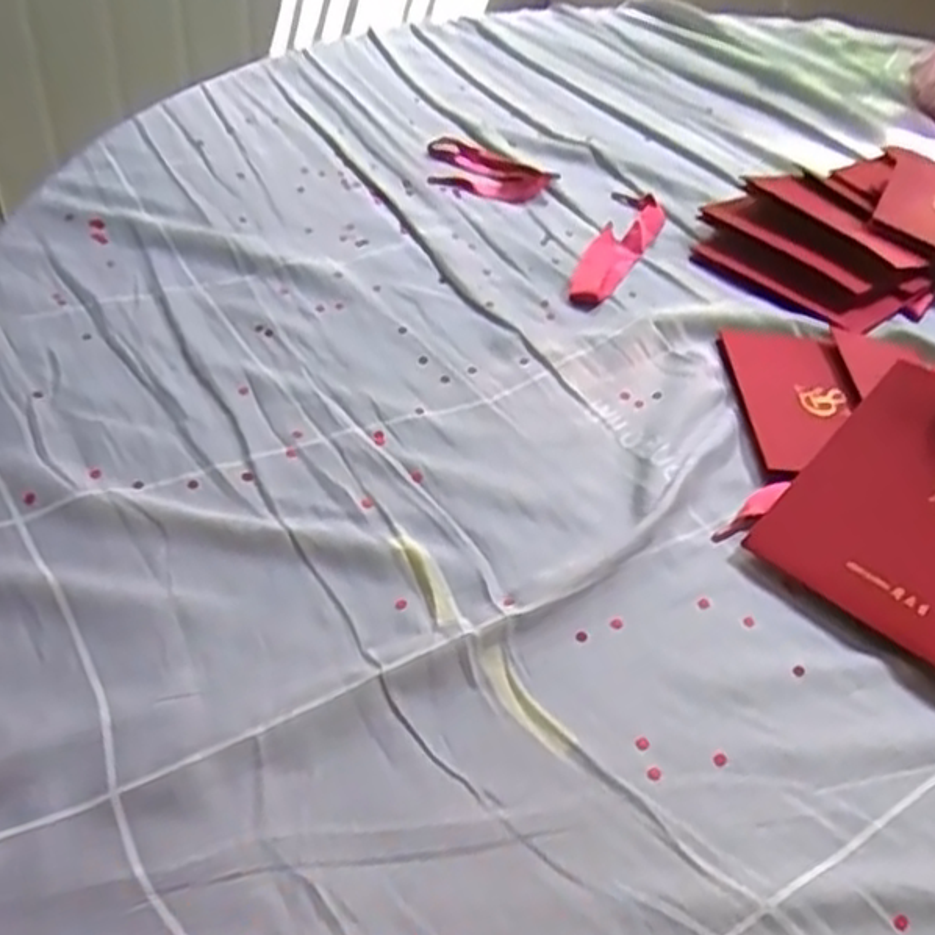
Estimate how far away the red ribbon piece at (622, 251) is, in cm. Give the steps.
Edges: (656, 199), (572, 304)
Physical size ≈ 9.7 cm
Size in pixels = √((656 − 572)² + (304 − 199)²) = 134 px
Focal length ≈ 980 px
Depth = focal length × physical size ÷ size in pixels = 980 × 9.7 ÷ 134 = 70.9 cm
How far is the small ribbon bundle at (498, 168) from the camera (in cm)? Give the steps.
Edges: (426, 149), (551, 183)
Physical size ≈ 10.1 cm
Size in pixels = √((551 − 426)² + (183 − 149)²) = 130 px
Depth = focal length × physical size ÷ size in pixels = 980 × 10.1 ÷ 130 = 76.1 cm
